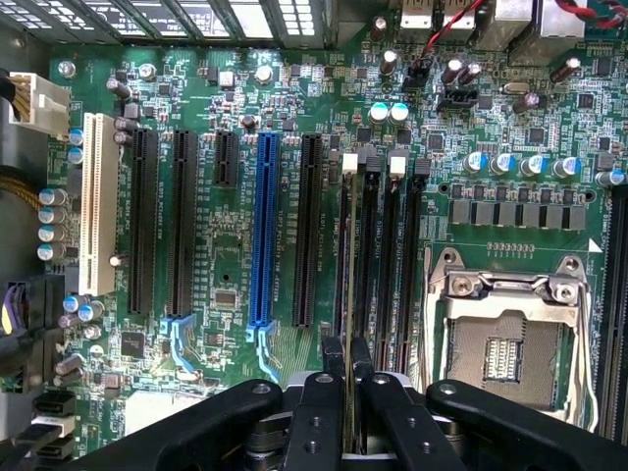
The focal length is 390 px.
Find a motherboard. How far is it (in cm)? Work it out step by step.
Position in the image: (258, 203)
Edges: (45, 243), (611, 214)
Span in pixels = sqrt((611 - 45)**2 + (243 - 214)**2) = 567 px
Real span ~ 27.2 cm
Distance = focal length * real span / span in pixels = 390 * 27.2 / 567 = 18.7 cm
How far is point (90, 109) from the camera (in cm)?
19.1
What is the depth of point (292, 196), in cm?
18.6
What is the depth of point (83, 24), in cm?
17.2
